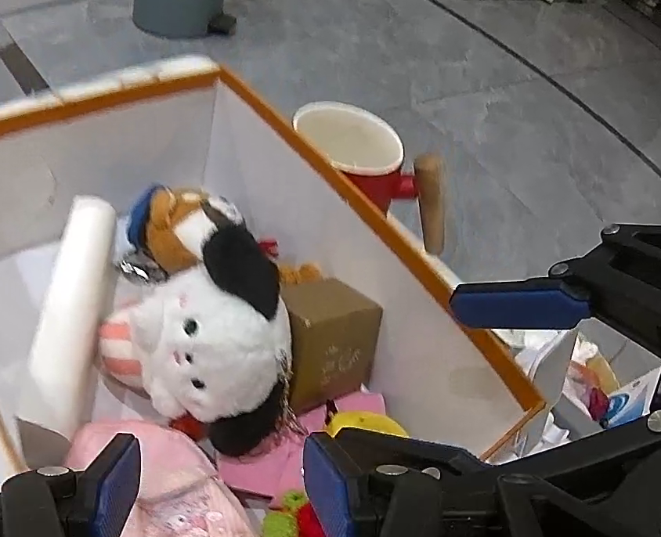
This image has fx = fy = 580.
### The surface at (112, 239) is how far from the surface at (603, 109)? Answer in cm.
Measured in 3D, the distance from the surface at (603, 109) to the surface at (112, 239) is 165.9 cm.

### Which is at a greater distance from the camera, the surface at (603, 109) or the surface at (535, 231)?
Between the surface at (535, 231) and the surface at (603, 109), the one that lies farther from the camera is the surface at (603, 109).

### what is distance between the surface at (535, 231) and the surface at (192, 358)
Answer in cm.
The direct distance between the surface at (535, 231) and the surface at (192, 358) works out to 98.4 cm.

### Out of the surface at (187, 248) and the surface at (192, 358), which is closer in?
Of the surface at (187, 248) and the surface at (192, 358), the one in front from the camera's view is the surface at (192, 358).

